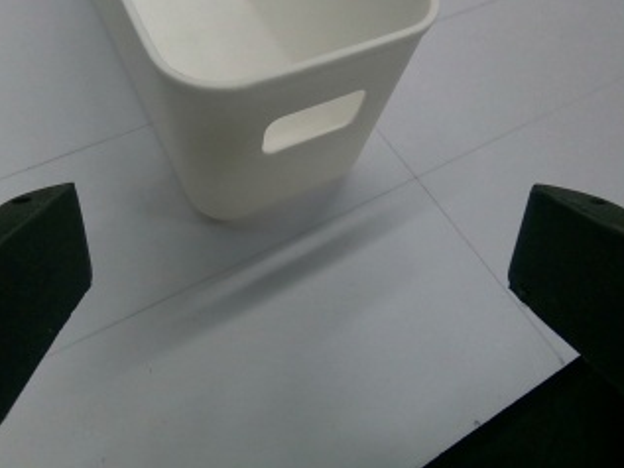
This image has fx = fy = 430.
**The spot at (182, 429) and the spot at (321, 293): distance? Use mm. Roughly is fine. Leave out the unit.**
80

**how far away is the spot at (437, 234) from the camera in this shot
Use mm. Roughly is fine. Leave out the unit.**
216

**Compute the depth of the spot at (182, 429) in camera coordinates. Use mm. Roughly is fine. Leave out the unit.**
159

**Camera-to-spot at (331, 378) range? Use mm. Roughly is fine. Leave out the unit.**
177

